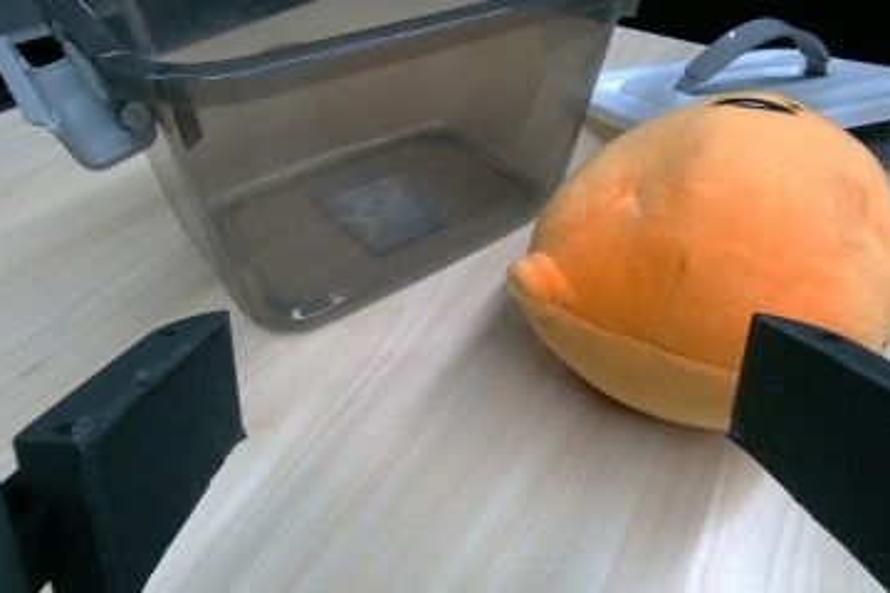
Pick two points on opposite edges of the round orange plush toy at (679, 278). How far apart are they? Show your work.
Actual span ~ 12.6 cm
Opposite edges: (547, 345), (886, 176)
Span in pixels = sqrt((886 - 547)**2 + (345 - 176)**2) = 379 px
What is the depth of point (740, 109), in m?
0.184
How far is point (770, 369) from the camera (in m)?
0.086
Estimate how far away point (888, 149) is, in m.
0.351
